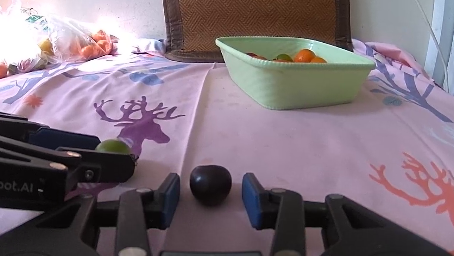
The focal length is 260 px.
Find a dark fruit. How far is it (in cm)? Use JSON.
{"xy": [210, 184], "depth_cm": 13.8}
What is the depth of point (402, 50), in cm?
44.9
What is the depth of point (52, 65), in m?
0.469
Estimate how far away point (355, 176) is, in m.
0.171
